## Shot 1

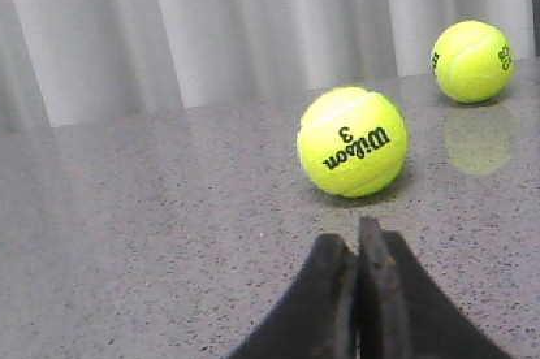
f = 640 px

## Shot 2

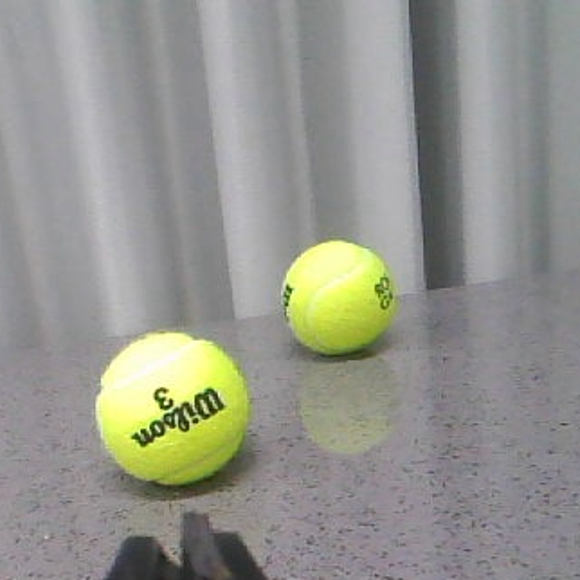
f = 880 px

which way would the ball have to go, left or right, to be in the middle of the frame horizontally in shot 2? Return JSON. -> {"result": "right"}
